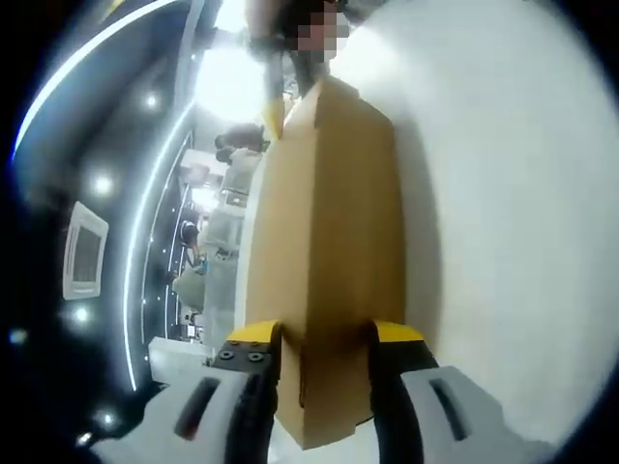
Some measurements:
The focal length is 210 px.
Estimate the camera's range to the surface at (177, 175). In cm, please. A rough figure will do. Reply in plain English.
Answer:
The camera is separated from the surface at (177, 175) by 426 cm.
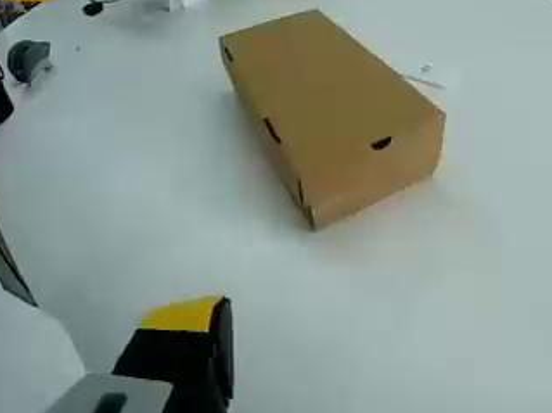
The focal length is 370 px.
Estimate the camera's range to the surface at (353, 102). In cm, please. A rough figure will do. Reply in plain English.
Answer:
The camera is separated from the surface at (353, 102) by 34 cm.
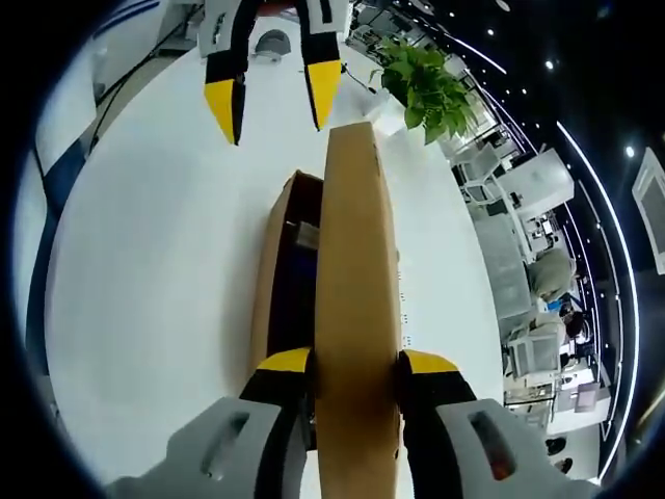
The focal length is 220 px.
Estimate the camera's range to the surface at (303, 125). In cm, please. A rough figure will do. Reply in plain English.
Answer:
The camera is separated from the surface at (303, 125) by 42 cm.
